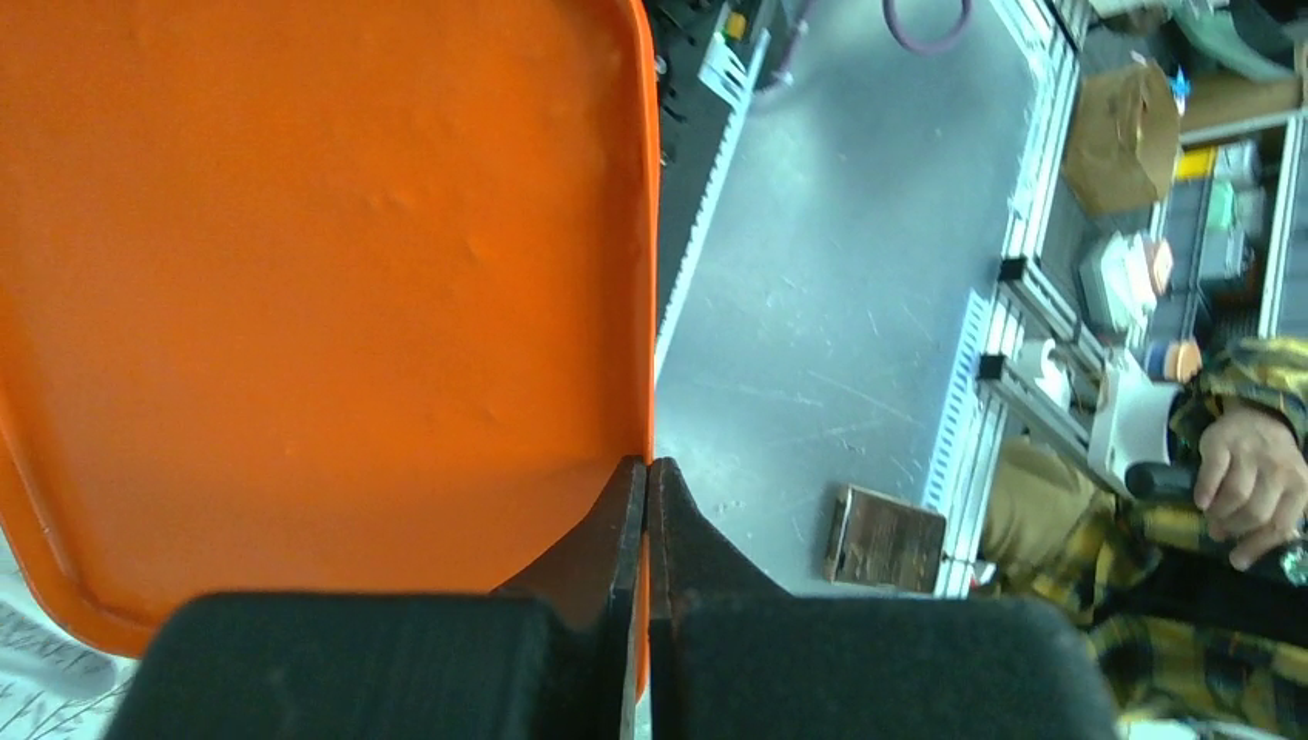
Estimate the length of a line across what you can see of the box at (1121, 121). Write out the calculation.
Actual span ≈ 57.9 cm
Opposite edges: (1121, 70), (1121, 210)
Span in pixels = 210 - 70 = 140 px
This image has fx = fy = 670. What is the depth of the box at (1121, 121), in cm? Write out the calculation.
Depth = focal length · actual span / span in pixels = 670 · 57.9 / 140 = 277.1 cm
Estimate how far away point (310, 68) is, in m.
0.12
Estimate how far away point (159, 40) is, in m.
0.12
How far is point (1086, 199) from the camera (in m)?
2.85
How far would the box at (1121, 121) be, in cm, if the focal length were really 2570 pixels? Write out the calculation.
Depth = focal length · actual span / span in pixels = 2570 · 57.9 / 140 = 1062.9 cm
